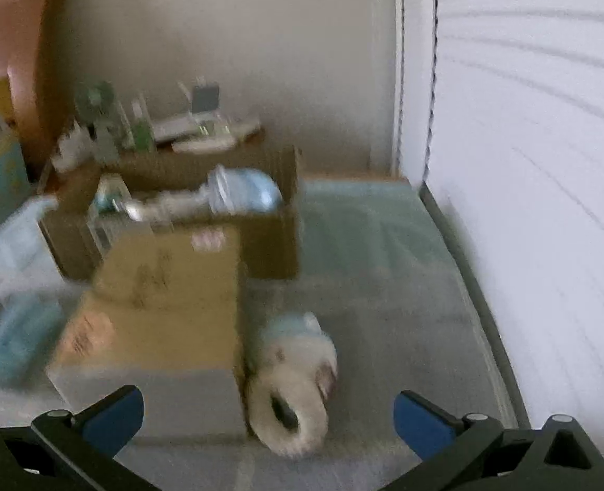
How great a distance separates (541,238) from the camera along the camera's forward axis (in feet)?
0.698

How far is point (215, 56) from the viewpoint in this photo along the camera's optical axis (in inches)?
35.69

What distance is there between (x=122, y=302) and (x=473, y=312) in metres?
0.240

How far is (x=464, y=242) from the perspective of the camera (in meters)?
0.357

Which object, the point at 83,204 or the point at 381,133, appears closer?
the point at 83,204

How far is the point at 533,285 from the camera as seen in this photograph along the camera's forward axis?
0.221 m

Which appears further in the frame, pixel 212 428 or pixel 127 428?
pixel 212 428

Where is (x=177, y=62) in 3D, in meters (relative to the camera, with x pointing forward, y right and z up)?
(0.913, -0.311, 0.492)

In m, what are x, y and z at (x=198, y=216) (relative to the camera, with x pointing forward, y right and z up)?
(0.273, -0.074, 0.022)

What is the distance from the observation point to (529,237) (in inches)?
9.06

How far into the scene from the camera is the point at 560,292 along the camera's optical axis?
0.611 ft

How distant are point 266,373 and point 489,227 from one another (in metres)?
0.224

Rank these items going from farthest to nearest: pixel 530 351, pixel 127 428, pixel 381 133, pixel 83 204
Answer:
pixel 381 133
pixel 83 204
pixel 530 351
pixel 127 428

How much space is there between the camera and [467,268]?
343 millimetres

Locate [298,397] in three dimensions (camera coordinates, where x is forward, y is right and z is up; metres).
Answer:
(0.170, -0.001, -0.070)

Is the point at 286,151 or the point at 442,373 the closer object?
the point at 442,373

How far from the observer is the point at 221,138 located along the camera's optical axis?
0.812 meters

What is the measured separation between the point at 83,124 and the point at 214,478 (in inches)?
37.52

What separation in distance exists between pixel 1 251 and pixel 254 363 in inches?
16.15

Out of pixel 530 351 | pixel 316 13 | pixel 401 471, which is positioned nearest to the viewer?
pixel 401 471

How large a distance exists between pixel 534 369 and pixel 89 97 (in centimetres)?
91.7

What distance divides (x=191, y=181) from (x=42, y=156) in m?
0.704

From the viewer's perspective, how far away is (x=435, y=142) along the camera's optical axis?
0.467m
